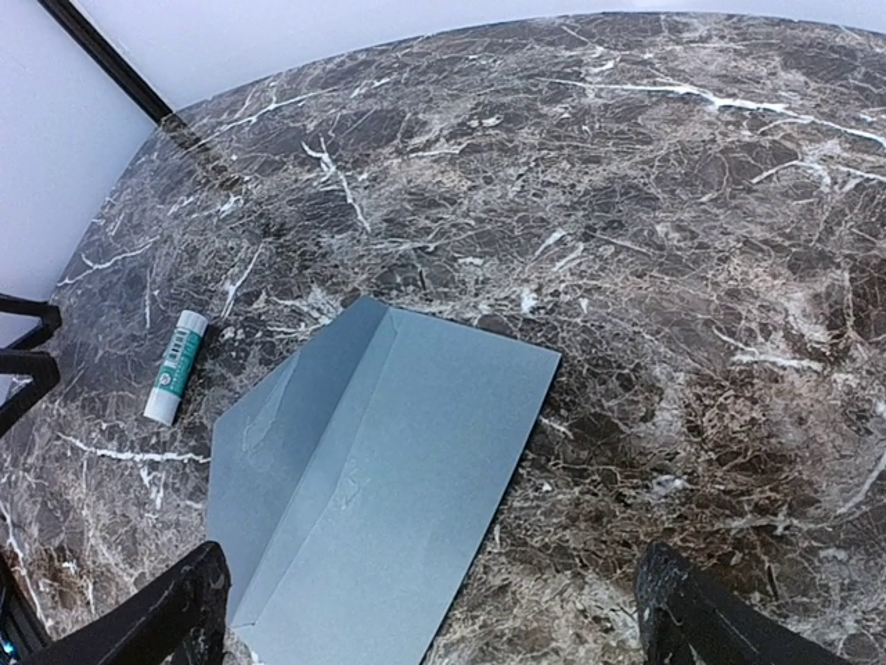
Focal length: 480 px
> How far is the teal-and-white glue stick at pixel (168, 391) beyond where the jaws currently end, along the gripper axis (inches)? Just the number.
7.9
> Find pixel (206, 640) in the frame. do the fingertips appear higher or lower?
higher
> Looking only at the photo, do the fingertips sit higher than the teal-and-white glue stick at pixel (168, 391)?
no
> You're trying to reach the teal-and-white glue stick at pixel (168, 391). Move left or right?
left
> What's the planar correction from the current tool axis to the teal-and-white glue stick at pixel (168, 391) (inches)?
left 7.7 and down 3.4
